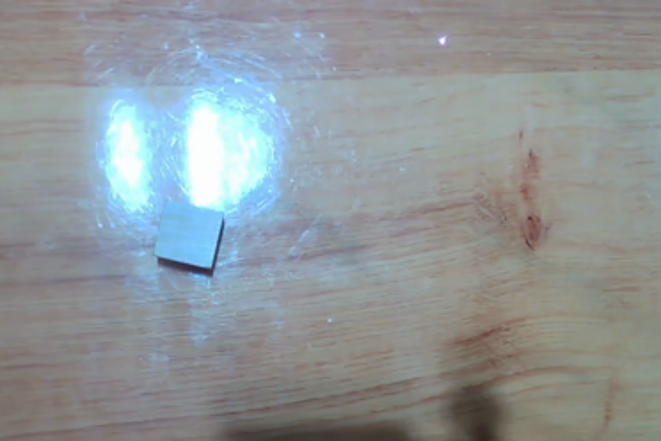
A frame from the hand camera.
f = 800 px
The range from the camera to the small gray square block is 39.8 cm.
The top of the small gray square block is 2.9 cm above the table.
